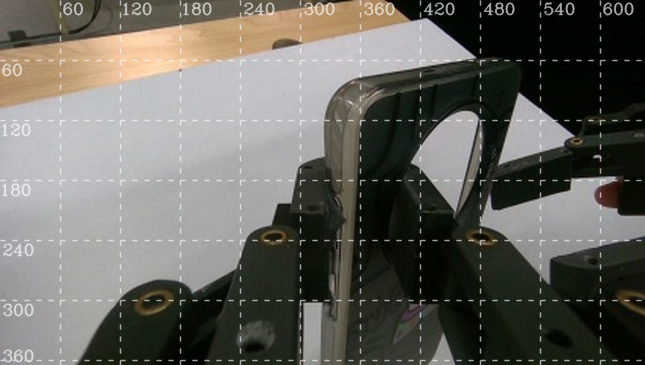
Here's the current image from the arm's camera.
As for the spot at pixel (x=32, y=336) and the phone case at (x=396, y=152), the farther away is the spot at pixel (x=32, y=336).
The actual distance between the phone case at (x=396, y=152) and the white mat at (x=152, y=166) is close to 237 mm.
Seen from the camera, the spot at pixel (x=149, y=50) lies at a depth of 365 mm.
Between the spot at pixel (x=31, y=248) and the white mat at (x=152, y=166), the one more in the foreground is the spot at pixel (x=31, y=248).
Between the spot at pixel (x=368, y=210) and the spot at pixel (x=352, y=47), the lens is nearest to the spot at pixel (x=368, y=210).
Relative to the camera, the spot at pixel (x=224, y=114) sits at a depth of 309 mm.
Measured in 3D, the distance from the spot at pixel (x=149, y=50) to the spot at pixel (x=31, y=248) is 246 mm.
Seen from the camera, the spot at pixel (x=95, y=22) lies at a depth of 1345 mm.
